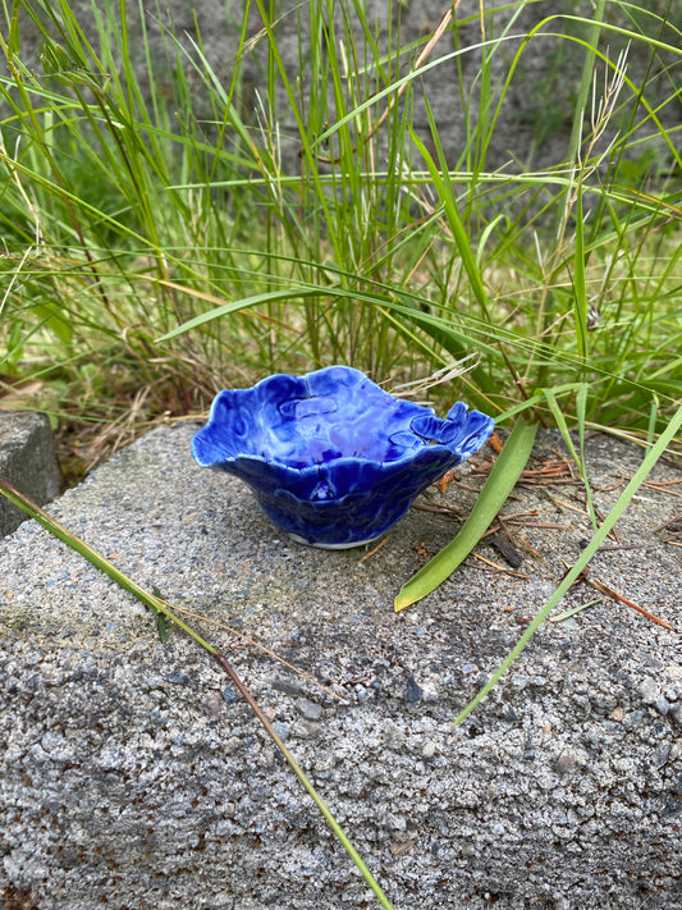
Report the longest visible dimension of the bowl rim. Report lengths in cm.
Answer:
9.8
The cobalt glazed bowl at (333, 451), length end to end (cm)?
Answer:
10.7
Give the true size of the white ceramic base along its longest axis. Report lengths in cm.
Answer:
3.5
